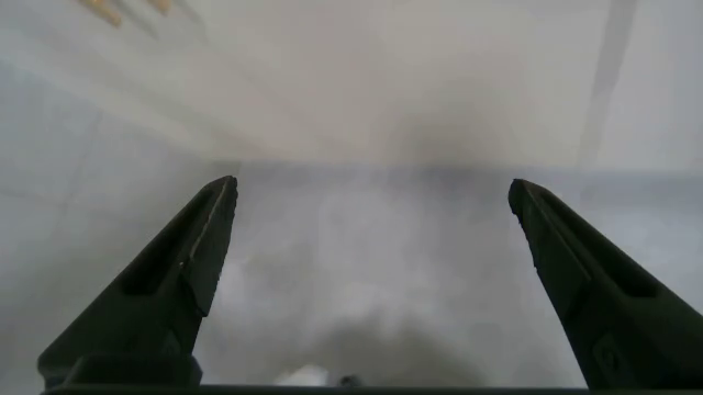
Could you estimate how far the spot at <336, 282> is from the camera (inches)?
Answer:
I'd say 32.1in.
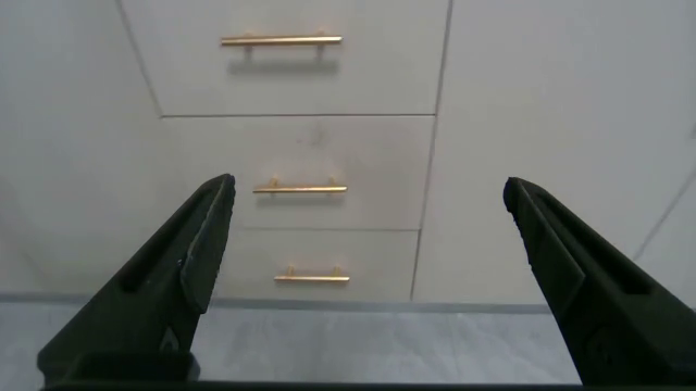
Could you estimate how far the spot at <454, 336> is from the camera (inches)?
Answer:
I'd say 30.3in.
